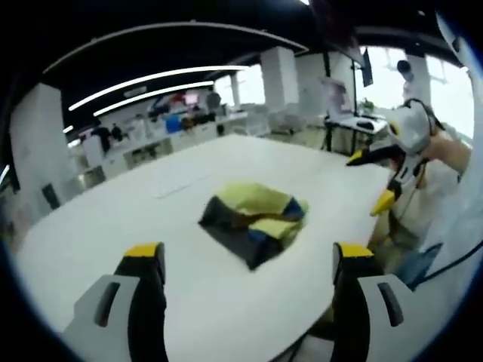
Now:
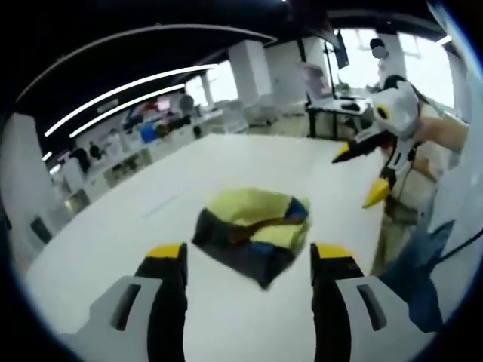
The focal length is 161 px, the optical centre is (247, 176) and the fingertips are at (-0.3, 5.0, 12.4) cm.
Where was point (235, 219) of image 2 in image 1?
[240, 208]
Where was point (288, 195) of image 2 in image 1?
[289, 195]
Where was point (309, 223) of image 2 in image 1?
[303, 223]
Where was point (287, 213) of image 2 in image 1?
[285, 211]
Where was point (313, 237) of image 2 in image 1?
[304, 235]
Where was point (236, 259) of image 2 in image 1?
[233, 241]
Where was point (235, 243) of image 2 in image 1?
[235, 228]
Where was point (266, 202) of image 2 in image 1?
[269, 198]
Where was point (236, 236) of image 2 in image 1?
[237, 222]
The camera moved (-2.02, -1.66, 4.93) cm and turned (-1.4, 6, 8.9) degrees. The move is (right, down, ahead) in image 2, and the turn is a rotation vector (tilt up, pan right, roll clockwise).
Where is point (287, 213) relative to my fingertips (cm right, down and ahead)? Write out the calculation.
Same point in image 1: (285, 211)
Lens distortion: small
With the camera's turn undone = (285, 211) rotated by (1.4, -6, -8.9) degrees = (272, 201)
Parallax in x = 272 - 287 = -15 px
Pixels from centre = 272 - 247 = 25 px
Depth = (focal length * move right - pixels from centre * move ahead) / parallax = (161 * (-2.02) - 25 * 4.93) / (-15) = (-325.22 - 123.25) / (-15) = -448.47 / (-15) = 29.9 cm
Right of the camera ≈ 7.8 cm
Down from the camera ≈ 7.2 cm
From the fingertips = (right, down, depth) - fingertips = (7.8, 7.2, 29.9) - (-0.3, 5.0, 12.4) = (8.1, 2.2, 17.5) cm
Between the fingers? no
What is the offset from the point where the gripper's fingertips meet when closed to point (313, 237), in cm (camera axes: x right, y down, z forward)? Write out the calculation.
Same point in image 1: (304, 235)
Lens distortion: significant, but it mostly cancels in the depth
With the camera's turn undone = (304, 235) rotated by (1.4, -6, -8.9) degrees = (293, 221)
Parallax in x = 293 - 313 = -20 px
Pixels from centre = 293 - 247 = 46 px
Depth = (focal length * move right - pixels from centre * move ahead) / parallax = (161 * (-2.02) - 46 * 4.93) / (-20) = (-325.22 - 226.78) / (-20) = -552 / (-20) = 27.6 cm
Right of the camera ≈ 12.9 cm
Down from the camera ≈ 11.7 cm
From the fingertips = (right, down, depth) - fingertips = (12.9, 11.7, 27.6) - (-0.3, 5.0, 12.4) = (13.2, 6.7, 15.2) cm
Between the fingers? no
